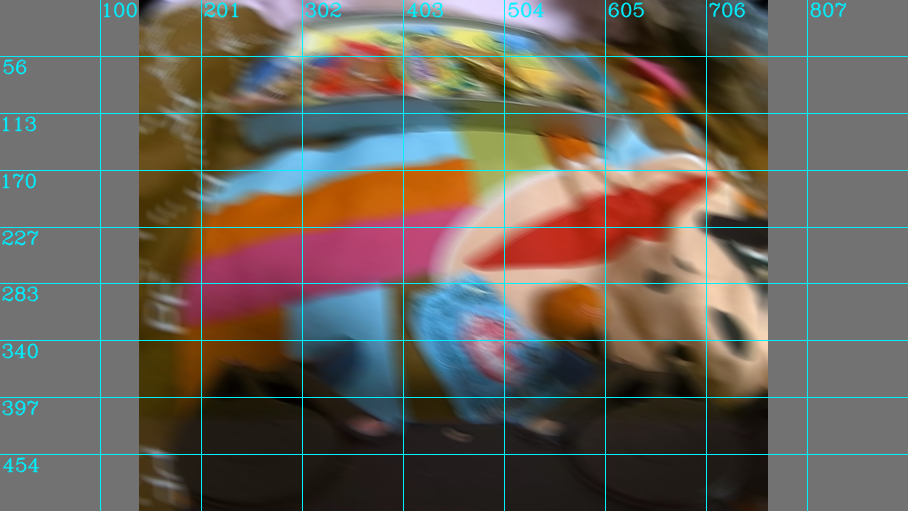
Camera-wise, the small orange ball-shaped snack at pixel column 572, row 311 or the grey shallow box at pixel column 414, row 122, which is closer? The small orange ball-shaped snack.
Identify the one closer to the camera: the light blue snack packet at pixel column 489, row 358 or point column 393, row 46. The light blue snack packet at pixel column 489, row 358.
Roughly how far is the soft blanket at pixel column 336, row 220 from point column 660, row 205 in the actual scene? 27.0 centimetres.
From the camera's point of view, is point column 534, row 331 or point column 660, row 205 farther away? Point column 660, row 205.
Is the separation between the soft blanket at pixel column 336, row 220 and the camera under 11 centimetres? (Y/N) N.
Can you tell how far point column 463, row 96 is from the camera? 18.5 centimetres.
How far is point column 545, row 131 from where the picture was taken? 23.5 centimetres.
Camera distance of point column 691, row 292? 16.2 centimetres.
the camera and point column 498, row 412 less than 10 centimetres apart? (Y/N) N.
